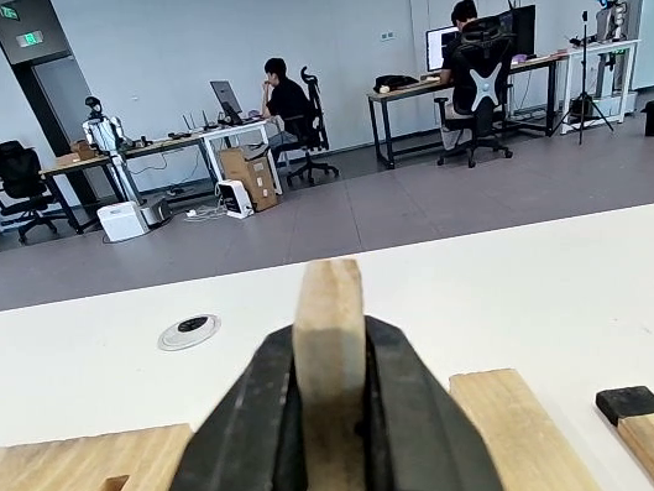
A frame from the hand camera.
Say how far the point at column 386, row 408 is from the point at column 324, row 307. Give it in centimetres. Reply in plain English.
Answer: Close to 2.2 centimetres.
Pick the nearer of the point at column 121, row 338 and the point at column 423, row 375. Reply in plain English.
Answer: The point at column 423, row 375.
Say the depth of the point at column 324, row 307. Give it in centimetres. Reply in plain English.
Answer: About 7.1 centimetres.
